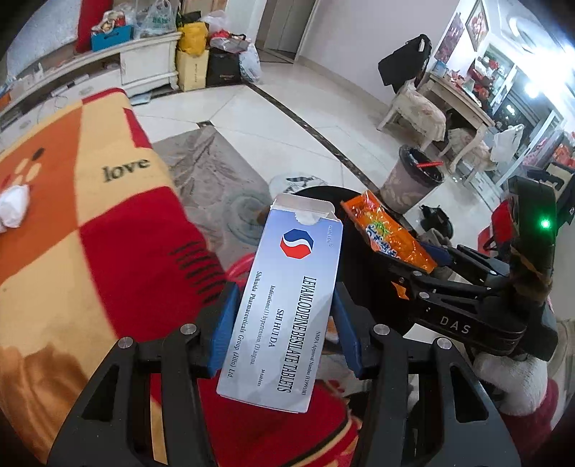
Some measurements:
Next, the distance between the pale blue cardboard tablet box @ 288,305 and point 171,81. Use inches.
70.6 inches
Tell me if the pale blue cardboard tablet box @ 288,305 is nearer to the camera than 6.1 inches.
Yep
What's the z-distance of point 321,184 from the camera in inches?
29.9 inches
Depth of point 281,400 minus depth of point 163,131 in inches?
-34.8 inches
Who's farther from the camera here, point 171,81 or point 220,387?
Point 171,81
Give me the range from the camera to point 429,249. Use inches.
7.3 inches
